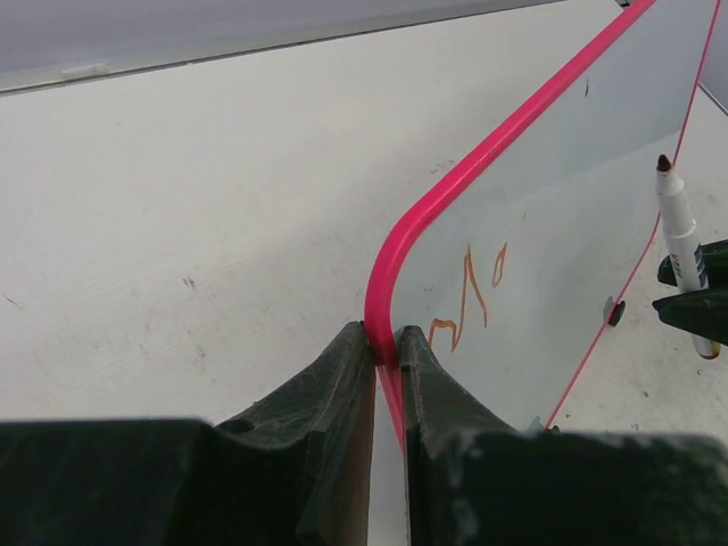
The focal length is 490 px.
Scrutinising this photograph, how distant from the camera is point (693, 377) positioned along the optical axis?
466 mm

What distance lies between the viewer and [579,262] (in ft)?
0.886

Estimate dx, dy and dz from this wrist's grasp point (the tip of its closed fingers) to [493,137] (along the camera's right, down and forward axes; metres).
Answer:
(0.035, -0.062, 0.006)

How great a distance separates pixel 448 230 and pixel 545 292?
114mm

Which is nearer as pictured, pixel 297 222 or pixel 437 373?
pixel 437 373

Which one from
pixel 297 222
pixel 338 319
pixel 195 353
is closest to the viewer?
pixel 195 353

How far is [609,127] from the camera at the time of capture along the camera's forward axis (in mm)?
231

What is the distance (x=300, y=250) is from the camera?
0.438m

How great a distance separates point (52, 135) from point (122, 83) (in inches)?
3.32

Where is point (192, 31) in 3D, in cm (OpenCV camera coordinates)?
(-17.9, -25.5, 53.4)

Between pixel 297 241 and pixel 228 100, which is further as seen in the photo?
pixel 228 100

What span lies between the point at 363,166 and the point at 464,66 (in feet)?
0.752

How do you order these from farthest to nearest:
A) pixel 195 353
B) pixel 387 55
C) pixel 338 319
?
pixel 387 55 > pixel 338 319 > pixel 195 353

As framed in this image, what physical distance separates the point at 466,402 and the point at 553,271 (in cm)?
17.0

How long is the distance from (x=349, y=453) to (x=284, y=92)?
48.9cm

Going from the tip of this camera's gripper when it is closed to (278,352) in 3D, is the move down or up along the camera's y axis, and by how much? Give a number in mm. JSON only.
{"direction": "down", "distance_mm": 43}

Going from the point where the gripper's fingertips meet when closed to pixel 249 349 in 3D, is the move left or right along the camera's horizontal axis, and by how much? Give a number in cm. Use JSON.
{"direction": "left", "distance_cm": 9.4}

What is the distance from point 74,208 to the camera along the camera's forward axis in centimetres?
41.3

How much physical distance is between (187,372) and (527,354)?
248 millimetres

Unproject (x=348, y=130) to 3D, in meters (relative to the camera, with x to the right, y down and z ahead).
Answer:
(-0.015, -0.149, 0.518)

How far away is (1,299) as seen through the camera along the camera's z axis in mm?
368

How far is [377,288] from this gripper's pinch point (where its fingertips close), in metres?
0.025

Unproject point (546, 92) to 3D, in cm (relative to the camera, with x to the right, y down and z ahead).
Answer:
(6.6, -6.5, 17.2)

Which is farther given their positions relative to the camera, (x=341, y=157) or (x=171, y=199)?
(x=341, y=157)

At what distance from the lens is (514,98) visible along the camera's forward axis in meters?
0.606

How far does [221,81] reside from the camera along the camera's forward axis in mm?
512

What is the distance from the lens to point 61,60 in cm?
48.8
